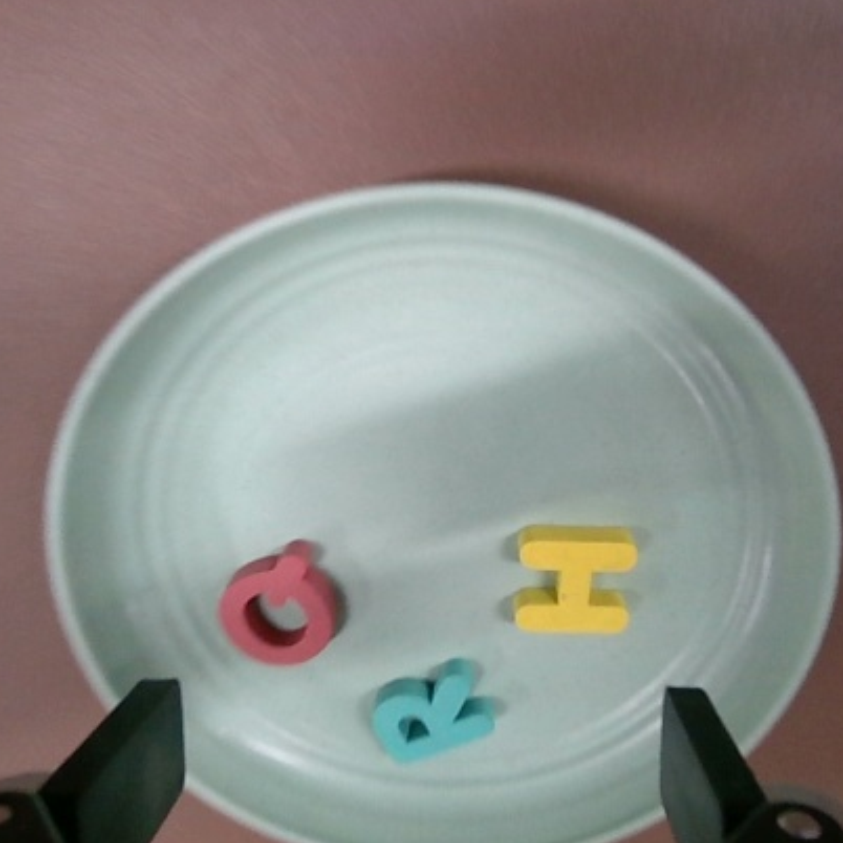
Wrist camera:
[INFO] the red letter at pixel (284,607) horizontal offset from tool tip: 5 cm to the left
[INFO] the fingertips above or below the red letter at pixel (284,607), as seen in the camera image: below
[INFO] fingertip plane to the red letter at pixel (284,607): 7 cm
